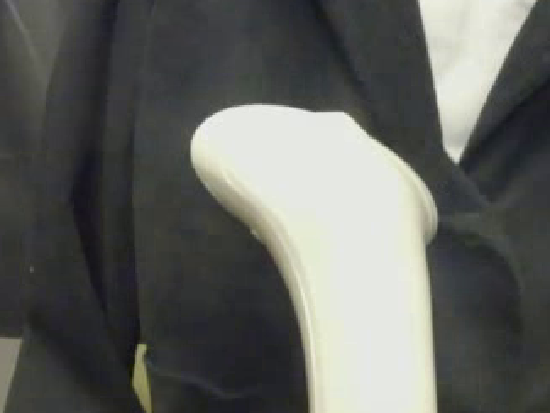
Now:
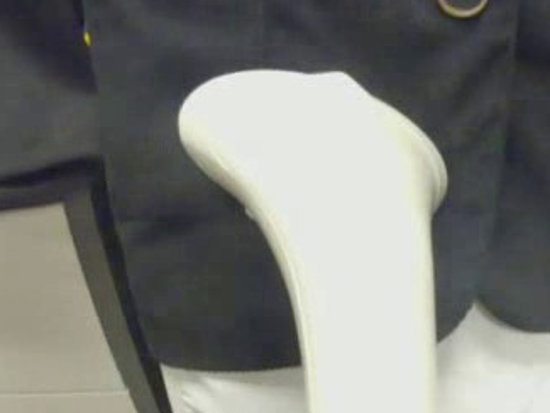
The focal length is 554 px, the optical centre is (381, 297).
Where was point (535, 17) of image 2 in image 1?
out of view
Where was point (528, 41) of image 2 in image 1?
out of view
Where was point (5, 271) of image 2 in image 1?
out of view
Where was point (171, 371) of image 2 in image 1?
out of view
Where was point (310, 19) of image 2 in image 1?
out of view
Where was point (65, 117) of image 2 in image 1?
out of view
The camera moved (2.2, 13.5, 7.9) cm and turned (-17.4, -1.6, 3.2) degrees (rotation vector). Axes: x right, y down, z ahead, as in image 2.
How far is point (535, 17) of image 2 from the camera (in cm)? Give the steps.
Same point in image 1: out of view, so can't triangulate
Depth ≈ 21.6 cm
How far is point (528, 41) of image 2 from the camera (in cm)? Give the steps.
Same point in image 1: out of view, so can't triangulate
Depth ≈ 22.2 cm
